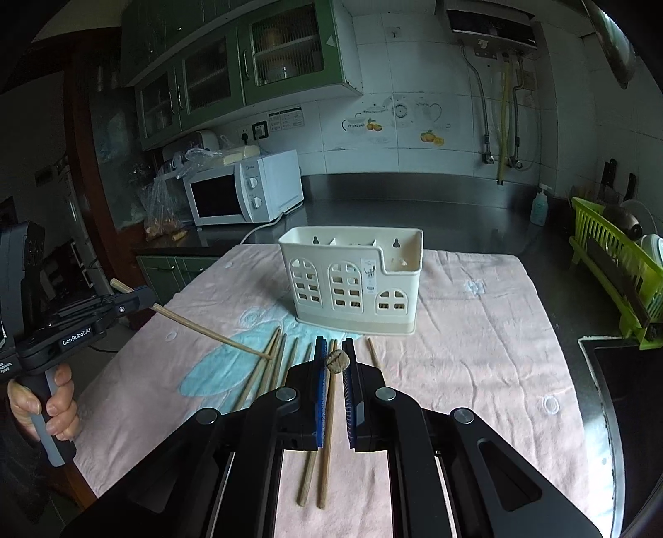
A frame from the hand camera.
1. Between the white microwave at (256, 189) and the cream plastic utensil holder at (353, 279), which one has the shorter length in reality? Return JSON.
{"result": "cream plastic utensil holder"}
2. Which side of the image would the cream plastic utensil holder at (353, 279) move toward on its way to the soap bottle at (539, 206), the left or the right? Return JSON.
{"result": "right"}
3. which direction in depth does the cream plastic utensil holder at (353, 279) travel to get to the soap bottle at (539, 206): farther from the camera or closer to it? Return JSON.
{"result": "farther"}
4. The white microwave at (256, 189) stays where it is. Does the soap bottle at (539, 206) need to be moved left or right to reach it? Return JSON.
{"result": "left"}
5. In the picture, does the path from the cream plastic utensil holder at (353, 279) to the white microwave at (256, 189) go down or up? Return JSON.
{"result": "up"}
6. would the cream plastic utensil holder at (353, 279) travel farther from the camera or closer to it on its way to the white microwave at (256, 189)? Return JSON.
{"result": "farther"}
